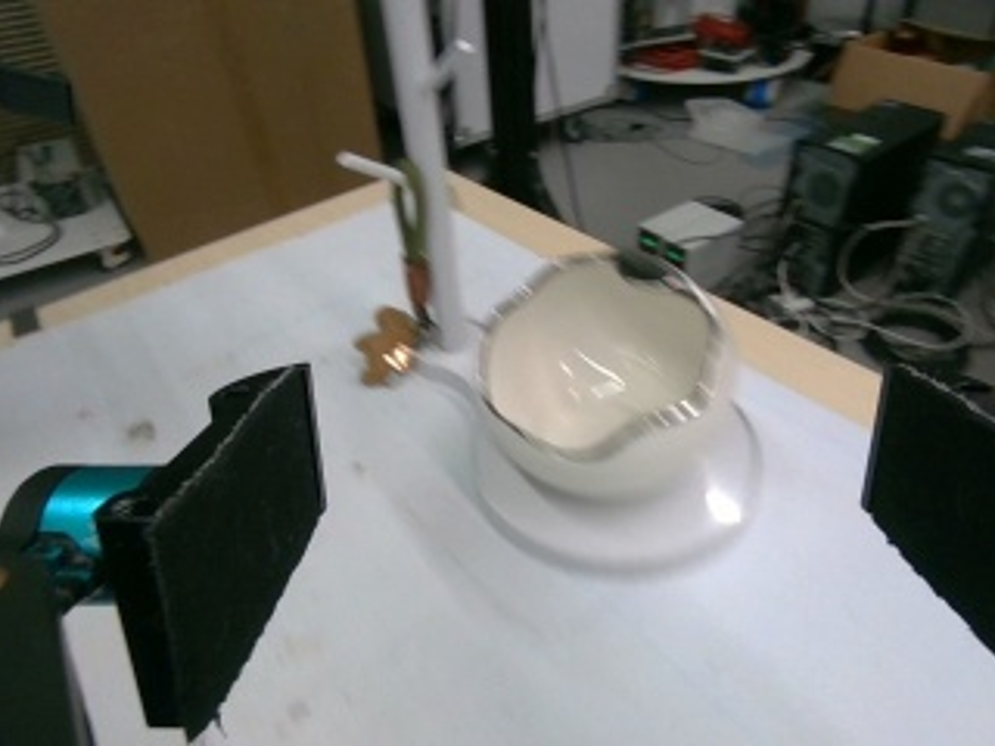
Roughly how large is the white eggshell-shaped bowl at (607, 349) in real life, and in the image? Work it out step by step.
Physical size ≈ 12.5 cm
Edges: (480, 377), (732, 377)
Apparent size = 732 − 480 = 252 px
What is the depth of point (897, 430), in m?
0.092
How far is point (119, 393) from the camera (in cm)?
47.4
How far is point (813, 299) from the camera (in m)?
1.629
